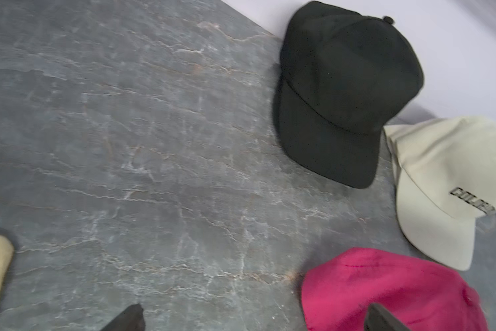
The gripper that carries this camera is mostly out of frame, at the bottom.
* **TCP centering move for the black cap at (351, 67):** Right: 129 millimetres, up: 89 millimetres
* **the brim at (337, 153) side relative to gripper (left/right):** Right
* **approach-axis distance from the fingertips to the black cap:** 253 millimetres
